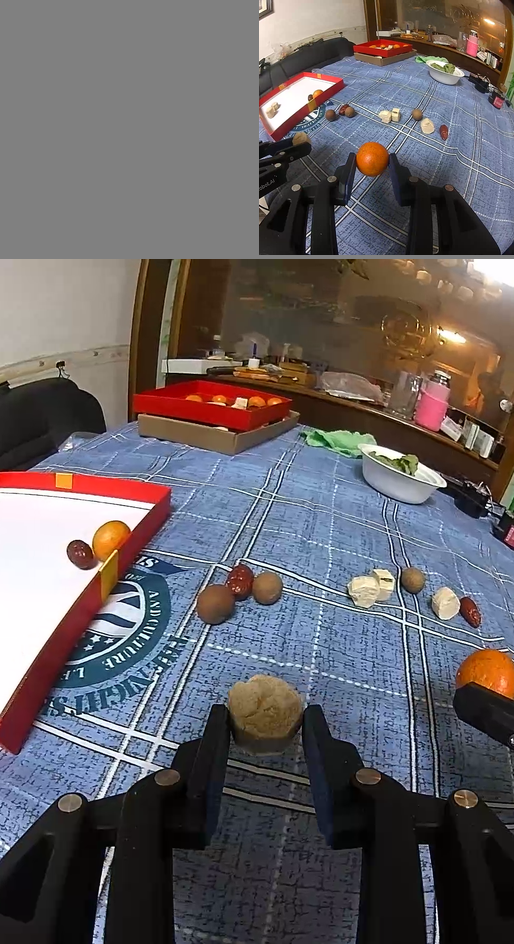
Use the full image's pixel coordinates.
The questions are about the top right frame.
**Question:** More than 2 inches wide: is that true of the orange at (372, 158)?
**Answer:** no

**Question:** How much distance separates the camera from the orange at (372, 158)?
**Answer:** Approximately 103 millimetres.

